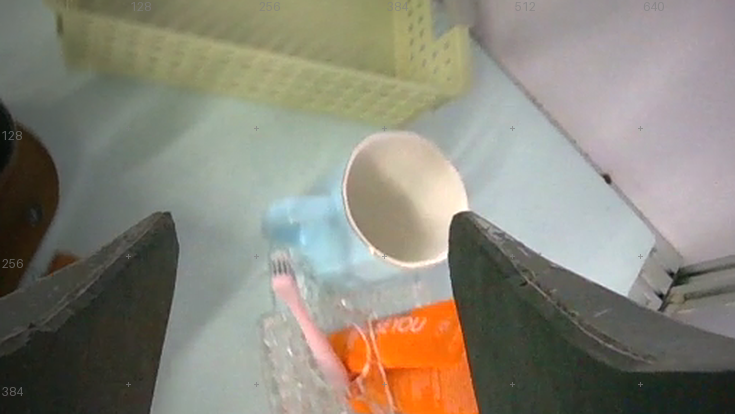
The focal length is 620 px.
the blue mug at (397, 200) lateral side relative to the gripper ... right
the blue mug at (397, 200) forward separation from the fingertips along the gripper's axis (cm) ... 15.2
